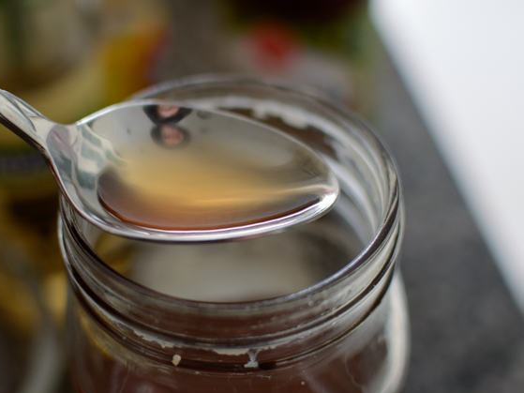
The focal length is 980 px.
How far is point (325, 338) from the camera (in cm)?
20.1
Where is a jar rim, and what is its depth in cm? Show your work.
Pixel: (315, 288)
Endpoints: (107, 274), (391, 158)
Size in the image = √((391 − 107)² + (274 − 158)²) = 307 px
True size ≈ 6.2 cm
Depth = focal length × true size ÷ size in the image = 980 × 6.2 ÷ 307 = 19.8 cm
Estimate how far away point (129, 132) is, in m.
0.220
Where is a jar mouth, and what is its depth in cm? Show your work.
Pixel: (287, 300)
Endpoints: (65, 255), (399, 193)
Size in the image = √((399 − 65)² + (255 − 193)²) = 340 px
True size ≈ 6.9 cm
Depth = focal length × true size ÷ size in the image = 980 × 6.9 ÷ 340 = 19.9 cm
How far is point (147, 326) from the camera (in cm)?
19.7
